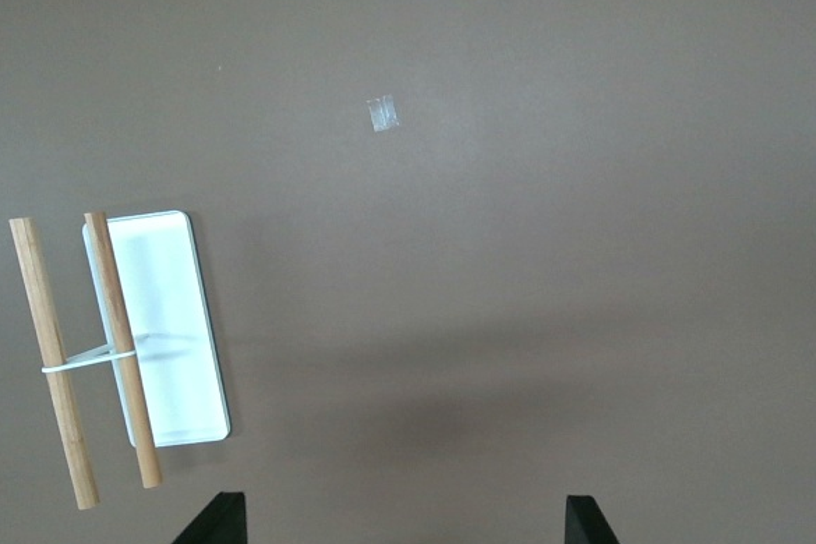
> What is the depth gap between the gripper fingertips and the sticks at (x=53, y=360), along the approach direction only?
Roughly 25.7 centimeters ahead of the tips.
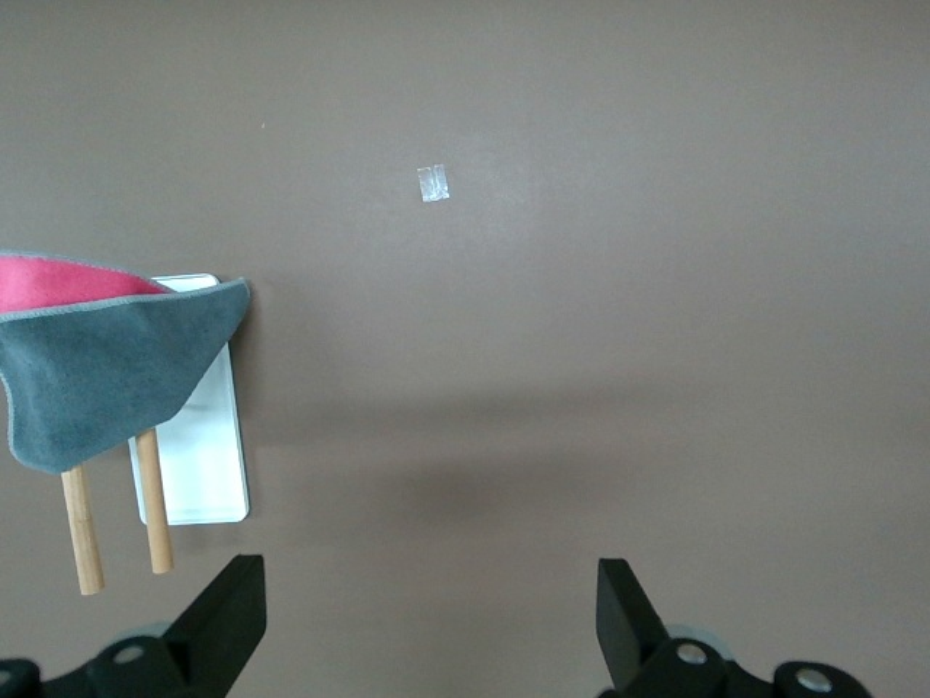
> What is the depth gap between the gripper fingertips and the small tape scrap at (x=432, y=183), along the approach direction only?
Roughly 36.2 centimeters ahead of the tips.
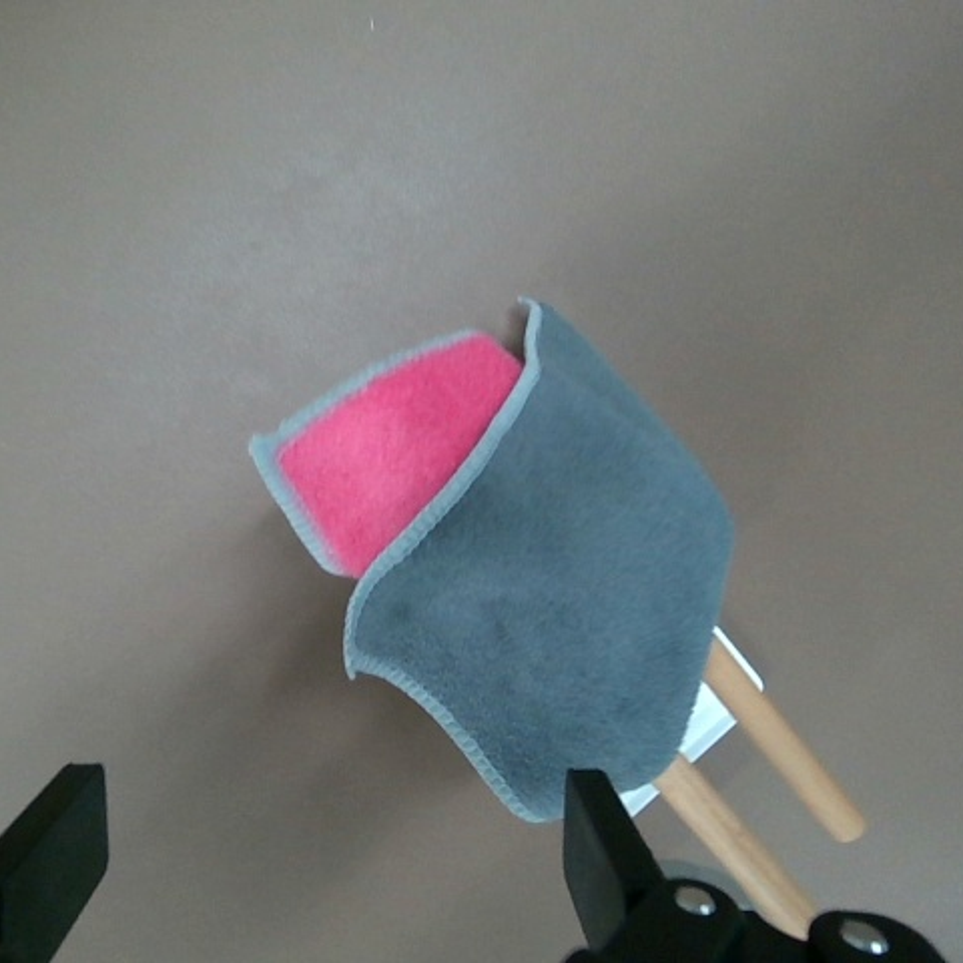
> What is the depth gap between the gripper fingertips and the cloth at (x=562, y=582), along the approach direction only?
Roughly 7.6 centimeters ahead of the tips.
